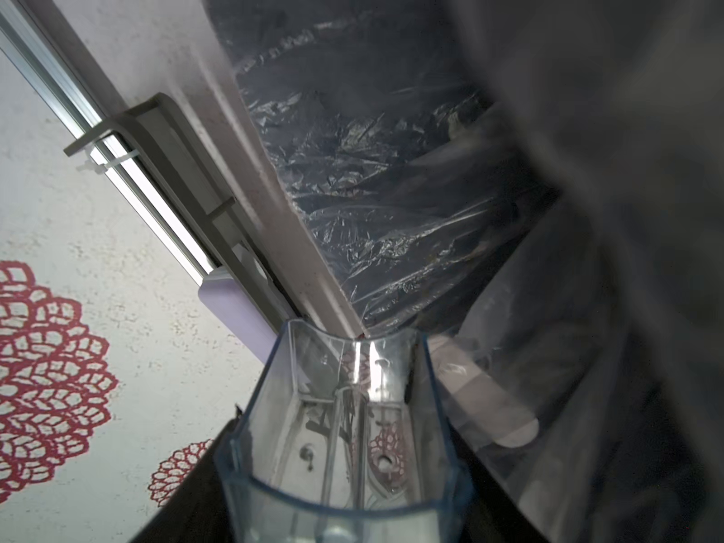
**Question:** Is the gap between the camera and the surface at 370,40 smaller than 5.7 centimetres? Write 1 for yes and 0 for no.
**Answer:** 0

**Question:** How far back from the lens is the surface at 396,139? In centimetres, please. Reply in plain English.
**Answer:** The surface at 396,139 lies at roughly 19.9 centimetres from the camera.

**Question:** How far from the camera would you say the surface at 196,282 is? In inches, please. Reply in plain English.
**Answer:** The surface at 196,282 is at a depth of 13.6 inches.

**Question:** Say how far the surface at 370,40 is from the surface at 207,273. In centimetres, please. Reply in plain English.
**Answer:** Straight-line distance, the surface at 370,40 to the surface at 207,273: 30.1 centimetres.

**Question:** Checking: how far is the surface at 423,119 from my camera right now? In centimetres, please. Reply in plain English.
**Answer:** The surface at 423,119 sits 19.3 centimetres from the camera.

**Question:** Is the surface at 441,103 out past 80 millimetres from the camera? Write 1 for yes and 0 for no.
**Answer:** 1

